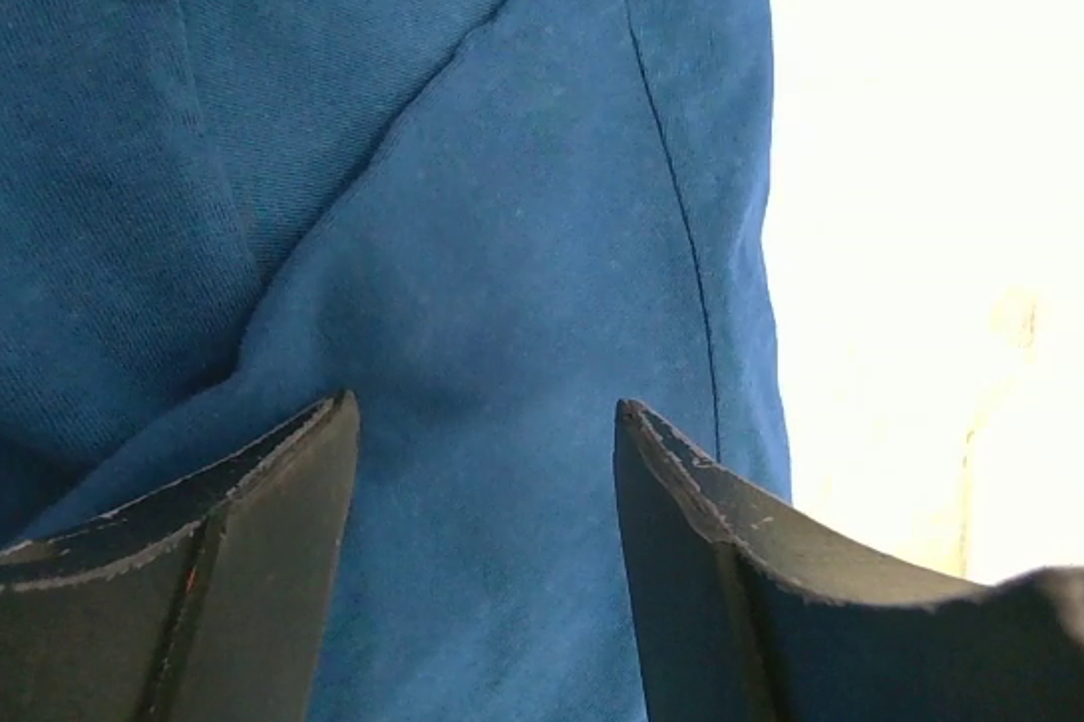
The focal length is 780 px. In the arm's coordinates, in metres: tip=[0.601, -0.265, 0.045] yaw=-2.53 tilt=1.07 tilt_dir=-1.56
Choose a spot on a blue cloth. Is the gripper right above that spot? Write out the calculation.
Blue cloth: pixel (259, 128)
Where the gripper would land: (422, 401)
Gap right in the picture: about -0.035 m
Gap up in the picture: about 0.051 m
Picture right, in the arm's axes = (cos(yaw), sin(yaw)) = (cos(-2.53), sin(-2.53)) = (-0.819, -0.574)
Picture up, in the arm's axes = (-sin(yaw), cos(yaw)) = (0.574, -0.819)
Move = gap right * picture right + gap up * picture up = -0.035 * (-0.819, -0.574) + 0.051 * (0.574, -0.819) = (0.058, -0.022) m
New position = tip + move = (0.601, -0.265) + (0.058, -0.022) = (0.659, -0.287) m
Length of the move = sqrt(0.058^2 + (-0.022)^2) = 0.062 m
Lined up (within 0.02 m)? 0.062 >= 0.02, so no
